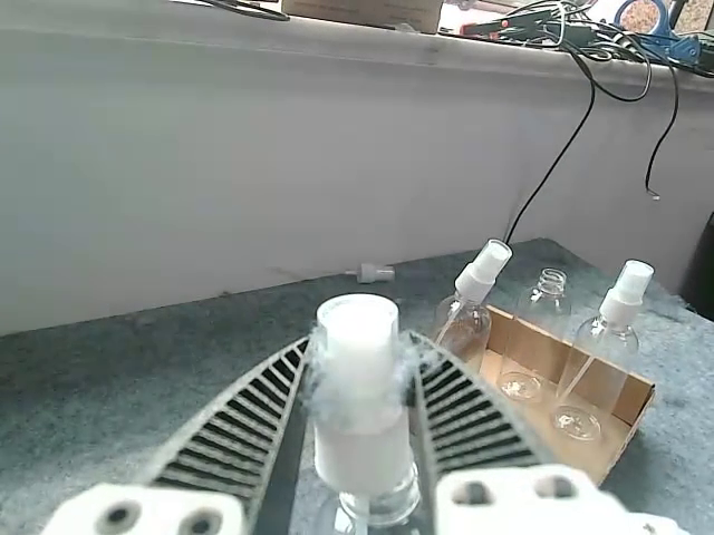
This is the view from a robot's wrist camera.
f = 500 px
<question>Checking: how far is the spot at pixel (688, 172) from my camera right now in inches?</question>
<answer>From the viewpoint of this photo, the spot at pixel (688, 172) is 34.8 inches away.</answer>
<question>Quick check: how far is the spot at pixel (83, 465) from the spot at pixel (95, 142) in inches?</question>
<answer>The 3D distance between the spot at pixel (83, 465) and the spot at pixel (95, 142) comes to 9.3 inches.</answer>
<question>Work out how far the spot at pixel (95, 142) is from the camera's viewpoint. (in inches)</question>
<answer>Along the camera's viewing axis, the spot at pixel (95, 142) is 15.5 inches out.</answer>
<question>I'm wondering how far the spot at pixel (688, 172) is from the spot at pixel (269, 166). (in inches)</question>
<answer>The direct distance between the spot at pixel (269, 166) and the spot at pixel (688, 172) works out to 30.7 inches.</answer>
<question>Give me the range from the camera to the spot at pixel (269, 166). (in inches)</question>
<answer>The distance between the lens and the spot at pixel (269, 166) is 18.9 inches.</answer>
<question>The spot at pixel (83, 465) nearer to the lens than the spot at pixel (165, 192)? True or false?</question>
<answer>true</answer>
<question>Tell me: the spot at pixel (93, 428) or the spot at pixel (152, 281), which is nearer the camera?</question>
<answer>In the depth comparison of the spot at pixel (93, 428) and the spot at pixel (152, 281), the closer one is the spot at pixel (93, 428).</answer>
